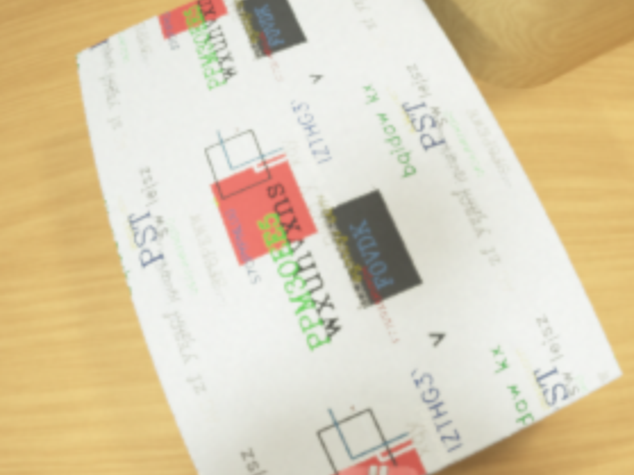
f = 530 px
Q: Can you tell if the box at (328,239) is more than 300 mm away from the camera? Answer yes or no.
A: No
Q: Distance from camera: which is greater, the surface at (248,205) or the surface at (30,235)?
A: The surface at (30,235)
Q: So how far away from us is the surface at (462,387) in this picture?
A: ~152 mm
Q: Which of the surface at (305,446) and the surface at (10,426) is at the greater distance from the camera?
A: The surface at (10,426)
